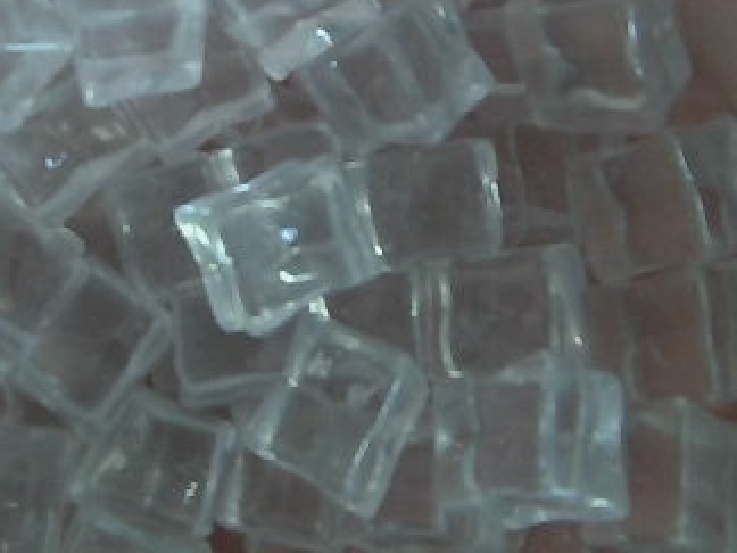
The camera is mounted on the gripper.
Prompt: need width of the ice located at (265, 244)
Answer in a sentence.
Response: My estimate is 2 cm.

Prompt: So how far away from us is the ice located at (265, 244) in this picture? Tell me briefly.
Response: Roughly 17 cm from the viewpoint.

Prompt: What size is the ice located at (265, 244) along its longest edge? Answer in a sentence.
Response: I'd put the ice located at (265, 244) at 3 cm.

